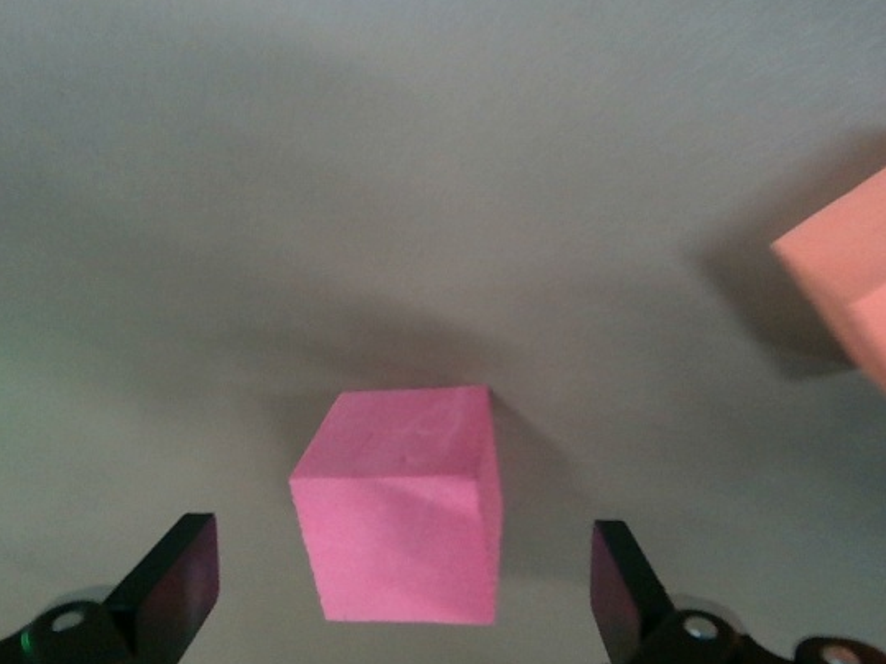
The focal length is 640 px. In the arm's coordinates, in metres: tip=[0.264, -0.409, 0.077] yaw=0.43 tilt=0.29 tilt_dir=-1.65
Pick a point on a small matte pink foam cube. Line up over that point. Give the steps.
Small matte pink foam cube: pixel (395, 484)
Going straight down, the gripper lands at: (421, 497)
Gap right in the picture ≈ -0.008 m
Gap up in the picture ≈ 0.004 m
Picture right, in the arm's axes = (cos(yaw), sin(yaw)) = (cos(0.43), sin(0.43)) = (0.909, 0.417)
Picture up, in the arm's axes = (-sin(yaw), cos(yaw)) = (-0.417, 0.909)
Move = gap right * picture right + gap up * picture up = -0.008 * (0.909, 0.417) + 0.004 * (-0.417, 0.909) = (-0.009, 0.000) m
Goal = tip + move = (0.264, -0.409) + (-0.009, 0.000) = (0.255, -0.409) m
Distance to move = sqrt((-0.009)^2 + 0.000^2) = 0.009 m
Lined up before the move (within 0.02 m)? 0.009 < 0.02, so yes
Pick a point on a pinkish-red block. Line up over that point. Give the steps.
Pinkish-red block: pixel (880, 258)
Going straight down, the gripper lands at: (421, 497)
Gap right in the picture ≈ 0.119 m
Gap up in the picture ≈ 0.070 m
Picture right, in the arm's axes = (cos(yaw), sin(yaw)) = (cos(0.43), sin(0.43)) = (0.909, 0.417)
Picture up, in the arm's axes = (-sin(yaw), cos(yaw)) = (-0.417, 0.909)
Move = gap right * picture right + gap up * picture up = 0.119 * (0.909, 0.417) + 0.070 * (-0.417, 0.909) = (0.079, 0.113) m
Goal = tip + move = (0.264, -0.409) + (0.079, 0.113) = (0.343, -0.296) m
Distance to move = sqrt(0.079^2 + 0.113^2) = 0.138 m
Lined up before the move (within 0.02 m)? 0.138 >= 0.02, so no
